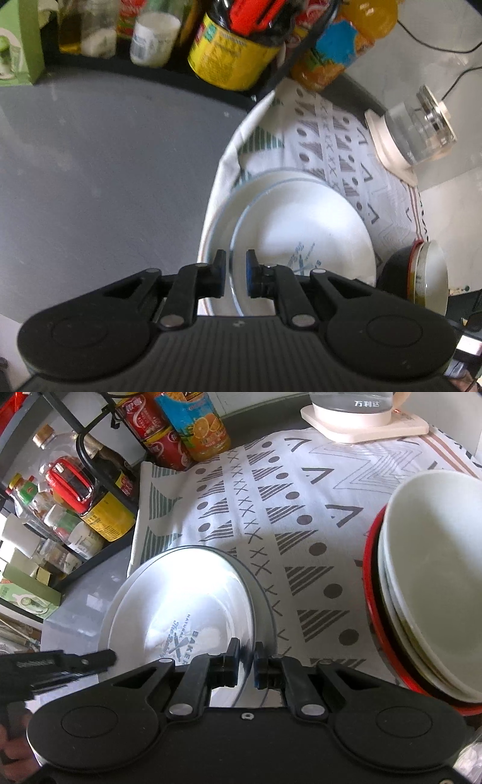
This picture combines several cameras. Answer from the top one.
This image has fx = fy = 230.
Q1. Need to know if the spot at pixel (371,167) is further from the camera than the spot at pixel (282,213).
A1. Yes

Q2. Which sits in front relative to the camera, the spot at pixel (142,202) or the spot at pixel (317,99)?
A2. The nearer one is the spot at pixel (142,202).

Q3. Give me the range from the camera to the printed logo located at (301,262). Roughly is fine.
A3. The depth is 21 cm.

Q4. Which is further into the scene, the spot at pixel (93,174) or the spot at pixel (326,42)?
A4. That's the spot at pixel (326,42).

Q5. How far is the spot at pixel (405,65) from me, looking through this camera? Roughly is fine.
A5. Around 34 cm.

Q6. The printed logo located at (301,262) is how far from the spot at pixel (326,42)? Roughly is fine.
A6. That's roughly 34 cm.

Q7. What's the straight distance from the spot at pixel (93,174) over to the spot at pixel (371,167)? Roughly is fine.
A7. About 45 cm, straight-line.

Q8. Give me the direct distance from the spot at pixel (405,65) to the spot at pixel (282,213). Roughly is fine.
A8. approx 48 cm

